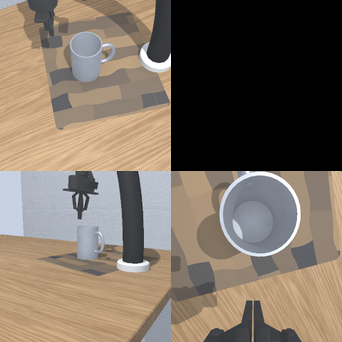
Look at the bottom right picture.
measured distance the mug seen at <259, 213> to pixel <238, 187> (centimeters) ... 9.5
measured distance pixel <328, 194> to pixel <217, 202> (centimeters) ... 18.6
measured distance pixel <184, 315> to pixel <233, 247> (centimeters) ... 15.7
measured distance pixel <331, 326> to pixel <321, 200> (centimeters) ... 25.1
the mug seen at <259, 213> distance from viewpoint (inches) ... 8.6
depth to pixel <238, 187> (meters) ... 0.125
